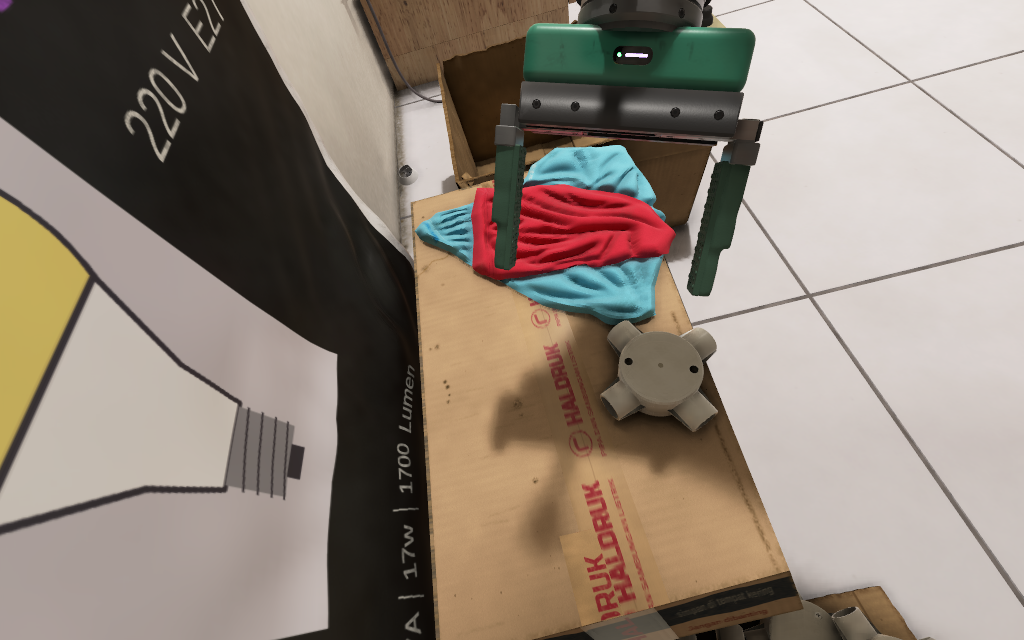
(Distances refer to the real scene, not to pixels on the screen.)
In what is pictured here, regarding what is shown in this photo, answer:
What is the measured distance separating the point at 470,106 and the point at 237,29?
449mm

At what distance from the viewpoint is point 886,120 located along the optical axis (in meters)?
0.75

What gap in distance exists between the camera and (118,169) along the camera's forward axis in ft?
0.78

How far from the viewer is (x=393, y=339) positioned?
45.6 cm

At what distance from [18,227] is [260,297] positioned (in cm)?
14.7

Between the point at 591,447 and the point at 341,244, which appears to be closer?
the point at 591,447

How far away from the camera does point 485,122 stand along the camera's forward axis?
0.82 m

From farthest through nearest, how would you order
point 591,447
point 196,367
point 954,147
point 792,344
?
1. point 954,147
2. point 792,344
3. point 591,447
4. point 196,367

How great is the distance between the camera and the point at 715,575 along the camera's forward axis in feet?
0.94

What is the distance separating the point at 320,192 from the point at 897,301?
76.0 cm

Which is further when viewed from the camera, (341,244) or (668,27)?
(341,244)

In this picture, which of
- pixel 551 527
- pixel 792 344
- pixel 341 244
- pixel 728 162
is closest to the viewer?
pixel 728 162

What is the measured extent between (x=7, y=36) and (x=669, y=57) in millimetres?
314

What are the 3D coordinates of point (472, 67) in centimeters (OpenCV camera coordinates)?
(-7.0, -44.5, 73.8)

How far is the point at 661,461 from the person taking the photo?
13.02 inches

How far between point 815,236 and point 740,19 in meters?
0.67

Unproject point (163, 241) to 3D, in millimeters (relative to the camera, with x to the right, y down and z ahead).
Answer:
(-211, -47, 253)

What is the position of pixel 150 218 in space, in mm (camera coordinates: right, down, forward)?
(-215, -60, 248)

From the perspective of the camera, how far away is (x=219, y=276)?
29.0 centimetres

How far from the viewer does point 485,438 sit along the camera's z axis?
1.198 feet

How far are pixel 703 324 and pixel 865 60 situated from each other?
71.3cm

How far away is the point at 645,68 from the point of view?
0.21 meters

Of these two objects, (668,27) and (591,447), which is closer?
(668,27)
